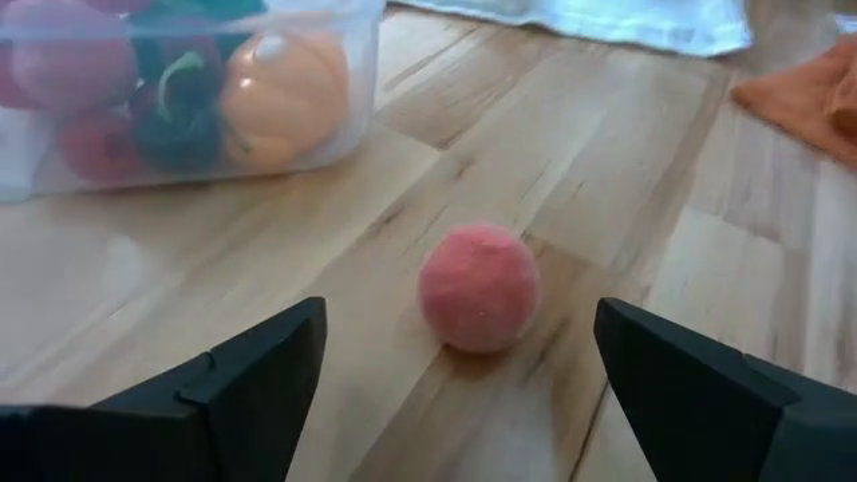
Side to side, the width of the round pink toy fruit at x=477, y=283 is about 3.2 cm.
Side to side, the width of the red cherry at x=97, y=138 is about 2.1 cm.
